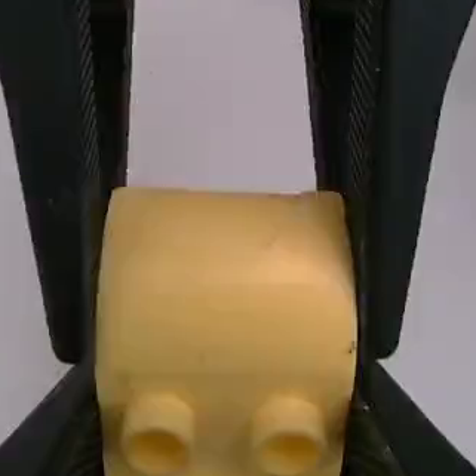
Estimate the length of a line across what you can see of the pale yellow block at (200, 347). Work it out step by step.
True size ≈ 3.1 cm
Edges: (97, 347), (355, 347)
Size in pixels = 355 - 97 = 258 px
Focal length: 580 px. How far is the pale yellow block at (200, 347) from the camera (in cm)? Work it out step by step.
Distance = focal length * true size / size in pixels = 580 * 3.1 / 258 = 7.0 cm
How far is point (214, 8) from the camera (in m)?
0.399
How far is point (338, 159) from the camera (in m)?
0.090
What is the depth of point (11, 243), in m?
0.291
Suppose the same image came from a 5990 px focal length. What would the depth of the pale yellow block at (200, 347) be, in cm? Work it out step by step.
Distance = focal length * true size / size in pixels = 5990 * 3.1 / 258 = 72.0 cm
